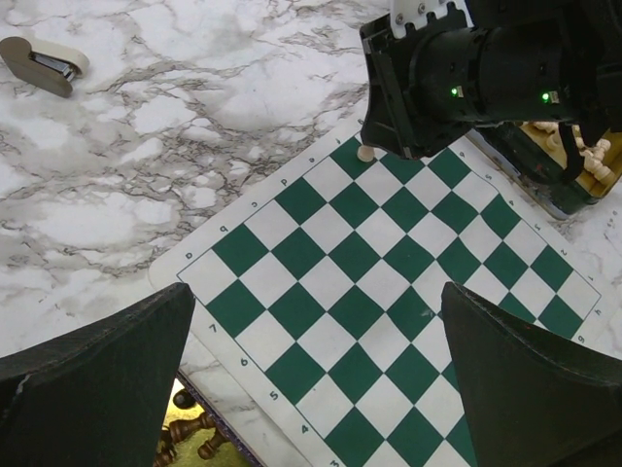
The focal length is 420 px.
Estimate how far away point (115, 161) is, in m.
0.38
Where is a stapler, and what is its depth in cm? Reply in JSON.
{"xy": [45, 63], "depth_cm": 37.8}
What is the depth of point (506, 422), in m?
0.09
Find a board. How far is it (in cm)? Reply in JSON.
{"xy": [316, 268], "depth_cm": 38.2}
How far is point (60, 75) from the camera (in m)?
0.38
